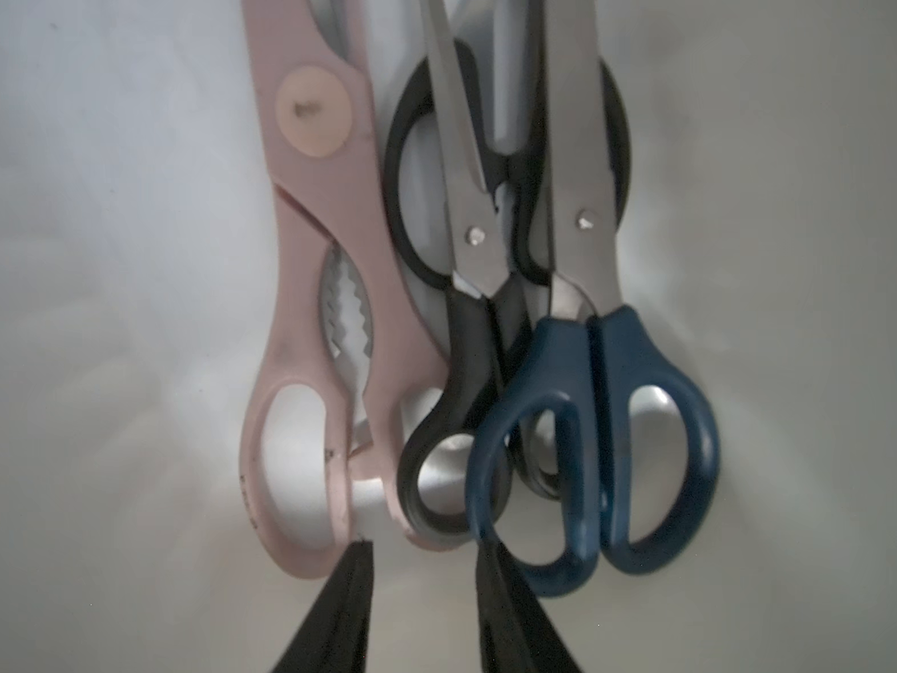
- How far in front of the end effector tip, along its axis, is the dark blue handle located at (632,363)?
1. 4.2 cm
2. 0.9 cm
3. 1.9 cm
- 3
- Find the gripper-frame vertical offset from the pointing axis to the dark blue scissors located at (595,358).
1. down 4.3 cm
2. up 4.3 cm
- 2
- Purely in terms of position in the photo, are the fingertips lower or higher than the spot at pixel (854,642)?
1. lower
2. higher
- 2
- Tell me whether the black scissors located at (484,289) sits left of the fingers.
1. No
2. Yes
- 1
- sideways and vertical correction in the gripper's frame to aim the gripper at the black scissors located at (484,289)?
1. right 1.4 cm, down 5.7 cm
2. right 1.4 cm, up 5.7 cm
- 2
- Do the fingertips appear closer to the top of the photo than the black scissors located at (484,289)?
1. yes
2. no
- 2
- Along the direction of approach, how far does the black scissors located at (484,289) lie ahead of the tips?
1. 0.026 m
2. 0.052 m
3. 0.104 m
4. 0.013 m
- 1
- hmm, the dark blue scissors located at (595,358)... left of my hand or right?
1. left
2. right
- 2
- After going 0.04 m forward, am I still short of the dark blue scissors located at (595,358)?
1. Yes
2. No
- 2
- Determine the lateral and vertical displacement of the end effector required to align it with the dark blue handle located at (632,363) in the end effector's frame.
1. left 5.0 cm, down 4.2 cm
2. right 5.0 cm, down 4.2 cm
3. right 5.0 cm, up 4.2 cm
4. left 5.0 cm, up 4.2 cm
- 3
